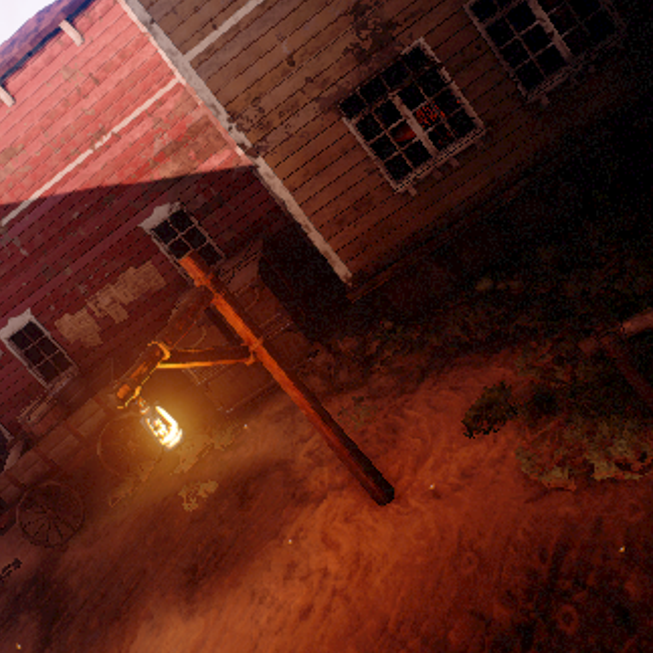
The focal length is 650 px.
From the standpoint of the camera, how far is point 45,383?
13.4 metres

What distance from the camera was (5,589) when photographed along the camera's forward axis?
1157cm

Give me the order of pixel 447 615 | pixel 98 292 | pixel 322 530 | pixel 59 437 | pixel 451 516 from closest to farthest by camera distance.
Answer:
pixel 447 615, pixel 451 516, pixel 322 530, pixel 59 437, pixel 98 292

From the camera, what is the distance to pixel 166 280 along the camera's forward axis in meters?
12.5

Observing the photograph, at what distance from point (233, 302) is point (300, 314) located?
4.93 m

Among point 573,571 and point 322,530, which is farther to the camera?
point 322,530

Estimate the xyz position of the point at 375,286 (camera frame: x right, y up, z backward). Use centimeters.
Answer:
(63, 63, -943)

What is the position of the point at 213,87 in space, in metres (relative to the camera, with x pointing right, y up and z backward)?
(-1.52, 3.20, -8.16)

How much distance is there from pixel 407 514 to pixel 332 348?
355 cm

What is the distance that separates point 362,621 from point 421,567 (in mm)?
710

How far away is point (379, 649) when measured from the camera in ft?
20.2

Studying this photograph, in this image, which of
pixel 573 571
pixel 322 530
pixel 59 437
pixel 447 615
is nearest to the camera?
pixel 573 571

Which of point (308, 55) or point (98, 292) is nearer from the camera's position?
point (308, 55)

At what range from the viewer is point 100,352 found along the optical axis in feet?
43.0

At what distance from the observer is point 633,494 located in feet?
19.2

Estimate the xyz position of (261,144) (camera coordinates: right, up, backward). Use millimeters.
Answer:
(-900, 2501, -8543)

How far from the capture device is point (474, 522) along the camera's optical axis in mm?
6569

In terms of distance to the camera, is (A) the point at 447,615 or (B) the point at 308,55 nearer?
(A) the point at 447,615

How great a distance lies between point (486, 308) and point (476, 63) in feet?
10.5

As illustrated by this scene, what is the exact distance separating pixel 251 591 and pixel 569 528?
351 cm

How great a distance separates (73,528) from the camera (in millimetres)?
11525

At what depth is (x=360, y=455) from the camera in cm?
721

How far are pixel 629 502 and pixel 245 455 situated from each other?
5.54m
